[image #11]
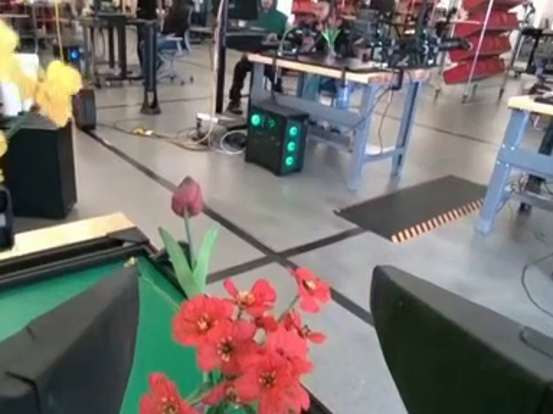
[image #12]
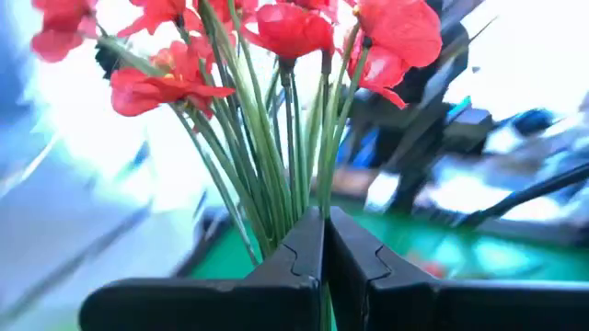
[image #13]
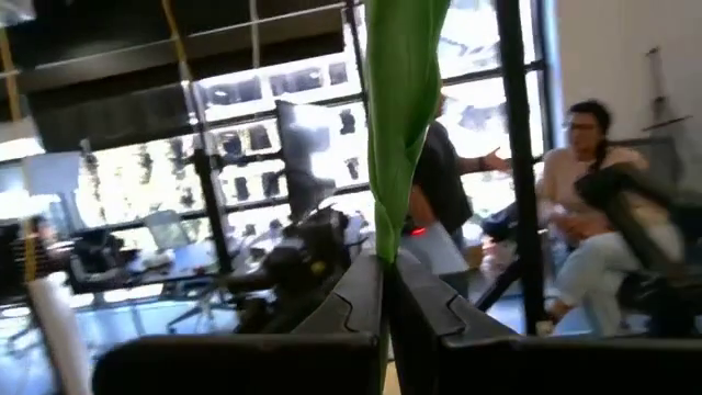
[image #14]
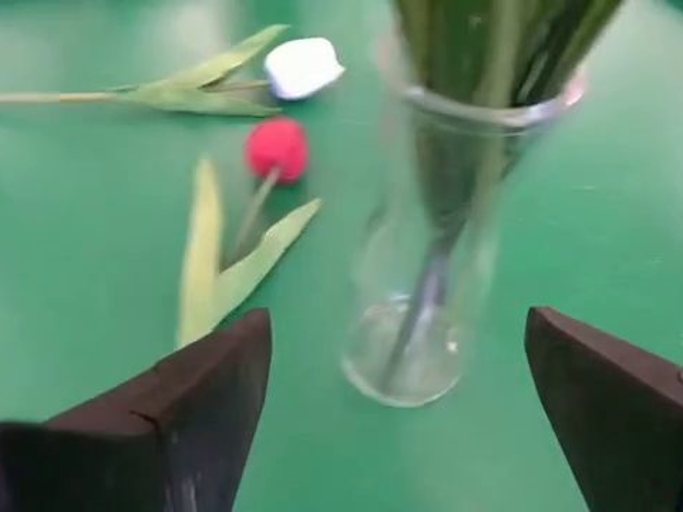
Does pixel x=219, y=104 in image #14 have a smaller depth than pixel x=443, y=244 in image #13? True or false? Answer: True
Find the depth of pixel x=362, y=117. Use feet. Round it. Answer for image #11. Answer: Approximately 12 feet
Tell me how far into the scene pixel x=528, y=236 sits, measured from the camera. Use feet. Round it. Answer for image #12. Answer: Approximately 2 feet
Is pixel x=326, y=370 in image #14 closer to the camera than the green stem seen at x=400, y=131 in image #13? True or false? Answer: False
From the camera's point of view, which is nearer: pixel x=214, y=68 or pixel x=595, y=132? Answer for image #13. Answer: Pixel x=595, y=132
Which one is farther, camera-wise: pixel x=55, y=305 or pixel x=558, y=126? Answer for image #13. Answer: Pixel x=558, y=126
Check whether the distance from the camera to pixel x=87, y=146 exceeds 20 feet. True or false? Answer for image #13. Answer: False
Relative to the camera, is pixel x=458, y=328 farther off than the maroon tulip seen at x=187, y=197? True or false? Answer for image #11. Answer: False
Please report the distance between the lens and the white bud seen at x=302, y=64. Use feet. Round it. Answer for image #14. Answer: Approximately 1 foot
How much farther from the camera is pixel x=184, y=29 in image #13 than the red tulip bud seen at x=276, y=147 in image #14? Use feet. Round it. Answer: 9 feet
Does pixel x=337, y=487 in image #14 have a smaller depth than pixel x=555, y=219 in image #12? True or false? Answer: True
